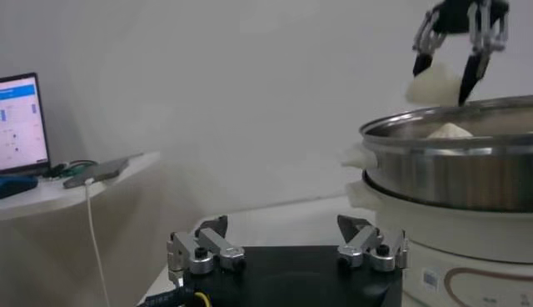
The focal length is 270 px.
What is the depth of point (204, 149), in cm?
75.6
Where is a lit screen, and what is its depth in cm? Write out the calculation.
Position in the image: (18, 121)
Endpoints: (13, 77), (24, 166)
Size in pixels = √((24 - 13)² + (166 - 77)²) = 90 px
Physical size ≈ 22.7 cm
Distance = focal length × physical size / size in pixels = 270 × 22.7 / 90 = 68.1 cm
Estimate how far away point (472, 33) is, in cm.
32.2
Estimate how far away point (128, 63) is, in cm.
72.3
